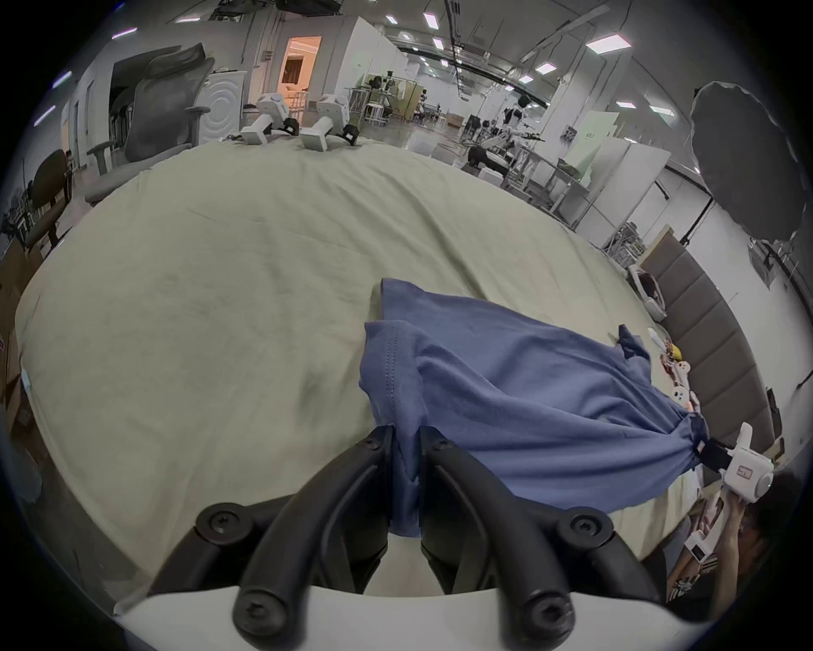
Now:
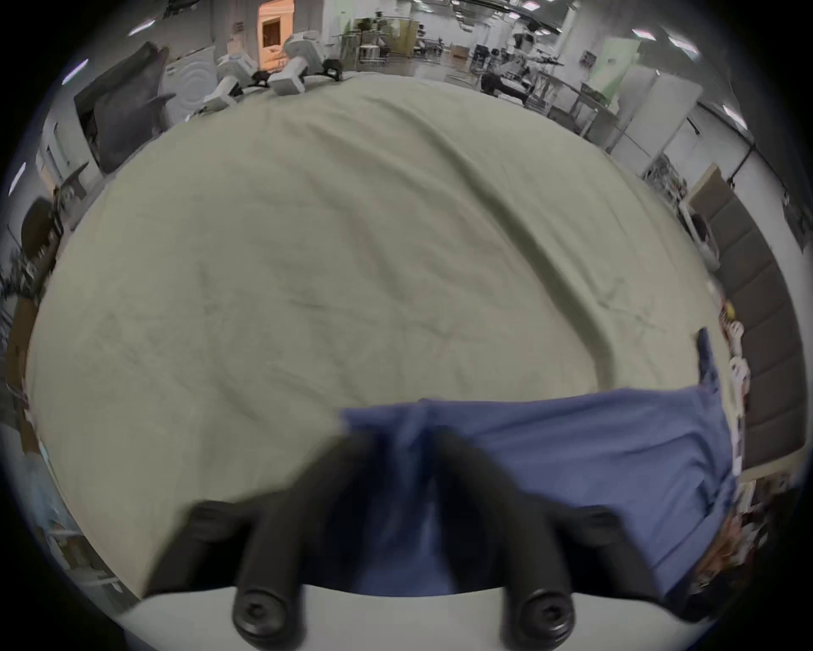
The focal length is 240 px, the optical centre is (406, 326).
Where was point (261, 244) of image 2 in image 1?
[314, 264]
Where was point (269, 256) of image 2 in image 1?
[321, 273]
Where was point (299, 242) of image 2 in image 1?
[340, 269]
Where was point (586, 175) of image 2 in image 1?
[536, 247]
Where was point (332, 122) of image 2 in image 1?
[354, 188]
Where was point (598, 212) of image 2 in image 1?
[538, 275]
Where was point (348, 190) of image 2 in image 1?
[369, 244]
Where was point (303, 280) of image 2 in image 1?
[345, 291]
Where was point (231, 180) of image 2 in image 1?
[282, 213]
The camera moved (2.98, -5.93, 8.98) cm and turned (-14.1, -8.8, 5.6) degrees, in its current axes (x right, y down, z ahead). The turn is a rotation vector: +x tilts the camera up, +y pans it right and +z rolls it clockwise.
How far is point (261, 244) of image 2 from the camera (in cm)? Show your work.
Same point in image 1: (314, 264)
Lens distortion: too large to triangulate
Estimated depth ≈ 14.1 cm
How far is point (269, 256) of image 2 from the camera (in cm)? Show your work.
Same point in image 1: (321, 273)
Lens distortion: too large to triangulate
Estimated depth ≈ 13.8 cm
